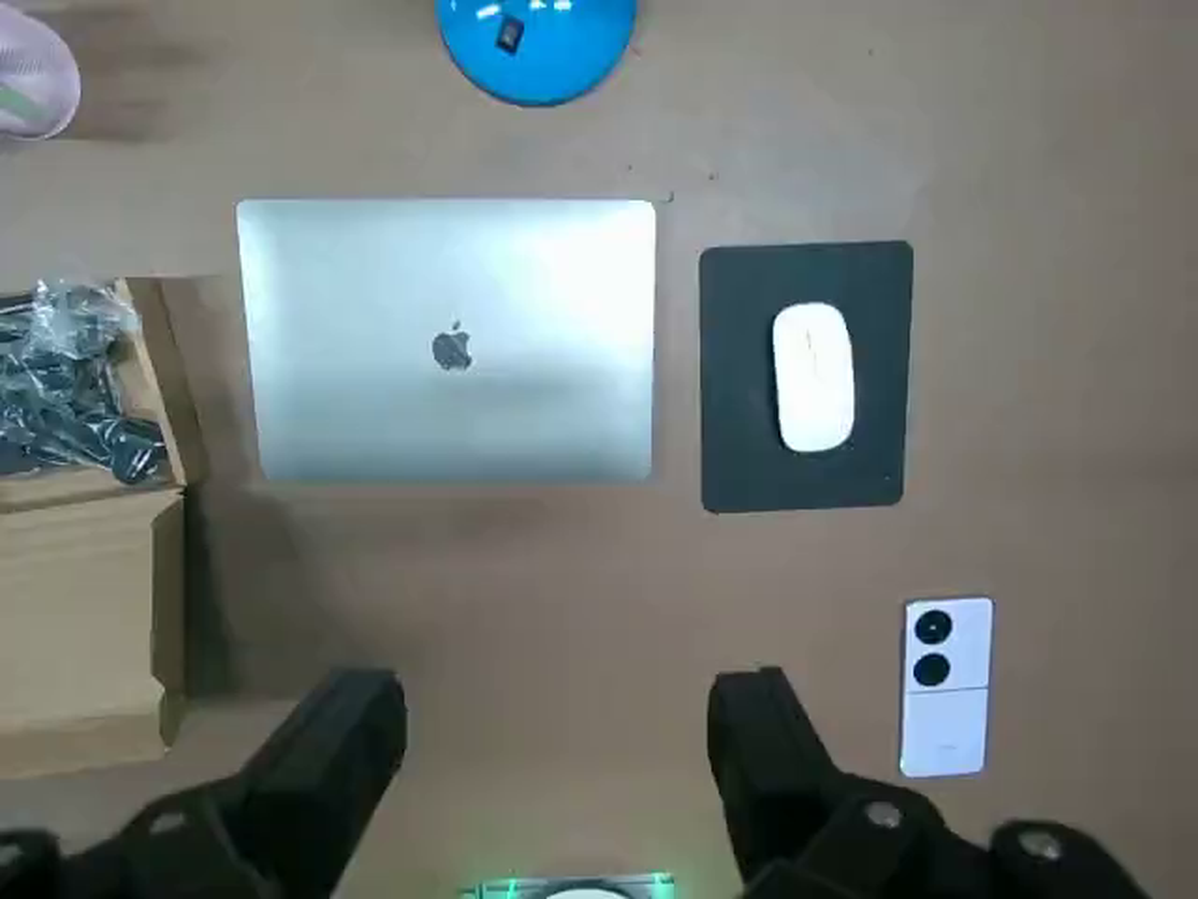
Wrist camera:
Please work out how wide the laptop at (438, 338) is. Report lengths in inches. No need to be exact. 8in
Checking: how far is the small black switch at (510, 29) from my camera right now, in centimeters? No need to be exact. 47cm
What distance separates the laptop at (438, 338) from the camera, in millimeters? 546mm
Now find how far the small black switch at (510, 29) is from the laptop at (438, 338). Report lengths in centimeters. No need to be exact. 22cm
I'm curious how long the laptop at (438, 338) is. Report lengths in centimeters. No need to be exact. 30cm
